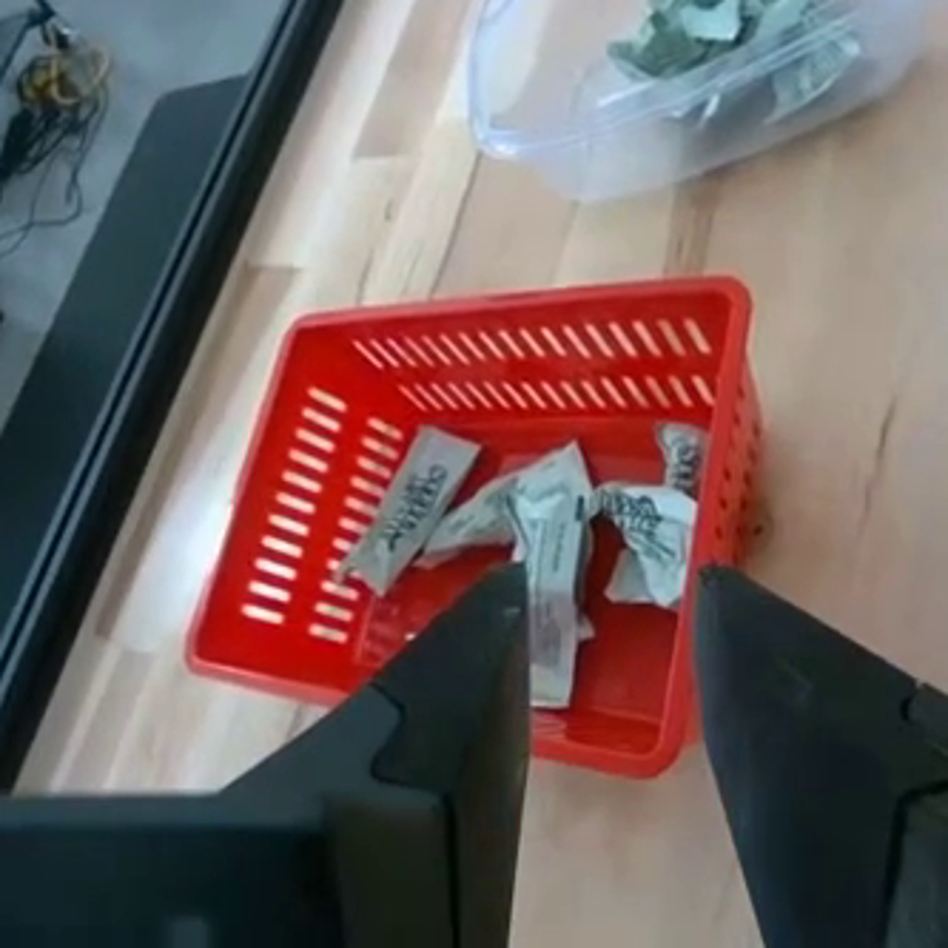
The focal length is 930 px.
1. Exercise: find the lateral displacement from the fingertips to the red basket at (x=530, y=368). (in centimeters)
1.1 cm to the left
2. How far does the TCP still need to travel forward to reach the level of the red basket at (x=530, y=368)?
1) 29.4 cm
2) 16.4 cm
2)
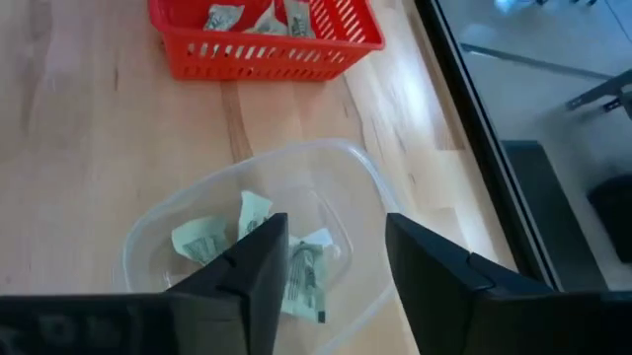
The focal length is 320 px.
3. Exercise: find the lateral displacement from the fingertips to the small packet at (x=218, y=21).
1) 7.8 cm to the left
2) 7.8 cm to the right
1)
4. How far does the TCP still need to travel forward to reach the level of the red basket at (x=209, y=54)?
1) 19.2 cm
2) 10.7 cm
2)
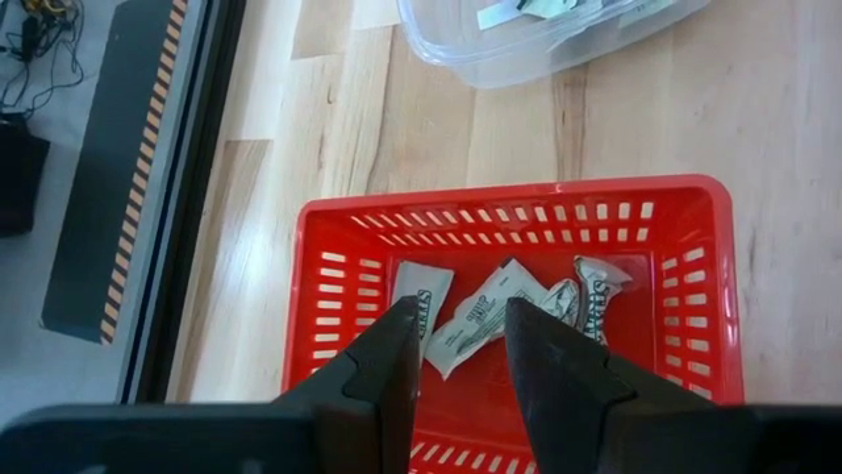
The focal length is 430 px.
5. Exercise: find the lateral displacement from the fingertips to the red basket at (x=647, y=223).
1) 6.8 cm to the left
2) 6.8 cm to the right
2)
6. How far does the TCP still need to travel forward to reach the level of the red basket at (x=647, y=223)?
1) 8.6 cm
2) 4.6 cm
2)
